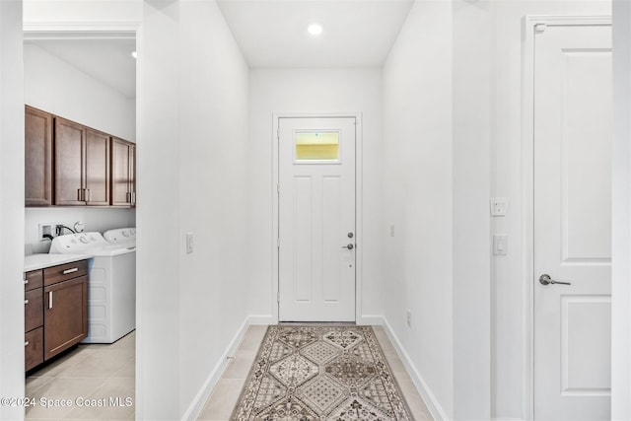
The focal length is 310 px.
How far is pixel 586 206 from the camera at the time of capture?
1.71 meters

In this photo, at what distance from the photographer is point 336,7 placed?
7.88 feet

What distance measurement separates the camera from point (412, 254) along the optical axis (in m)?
2.34

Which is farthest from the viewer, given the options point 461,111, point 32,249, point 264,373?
point 32,249

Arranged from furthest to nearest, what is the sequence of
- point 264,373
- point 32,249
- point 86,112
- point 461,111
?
point 86,112, point 32,249, point 264,373, point 461,111

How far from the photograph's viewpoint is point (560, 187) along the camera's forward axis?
1.71 metres

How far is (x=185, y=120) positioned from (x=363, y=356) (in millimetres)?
2315

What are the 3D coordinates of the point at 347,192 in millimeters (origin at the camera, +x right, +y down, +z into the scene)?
(361, -200, 3447)

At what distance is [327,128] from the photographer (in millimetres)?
3457

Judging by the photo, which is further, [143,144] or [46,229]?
[46,229]

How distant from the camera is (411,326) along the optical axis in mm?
2352

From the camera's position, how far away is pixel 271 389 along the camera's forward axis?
2.16m

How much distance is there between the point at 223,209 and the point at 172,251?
0.87 meters

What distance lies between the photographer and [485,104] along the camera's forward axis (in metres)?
1.61

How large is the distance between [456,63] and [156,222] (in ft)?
5.86

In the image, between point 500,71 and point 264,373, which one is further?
point 264,373

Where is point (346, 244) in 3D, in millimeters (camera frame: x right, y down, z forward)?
(350, 378, 3449)

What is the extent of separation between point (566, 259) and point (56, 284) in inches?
145

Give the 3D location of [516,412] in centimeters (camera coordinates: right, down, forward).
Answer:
(112, 113, 171)

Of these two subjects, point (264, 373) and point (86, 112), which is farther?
point (86, 112)

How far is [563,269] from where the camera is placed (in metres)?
1.72

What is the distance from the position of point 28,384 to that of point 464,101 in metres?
3.53

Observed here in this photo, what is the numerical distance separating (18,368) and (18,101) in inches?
25.5
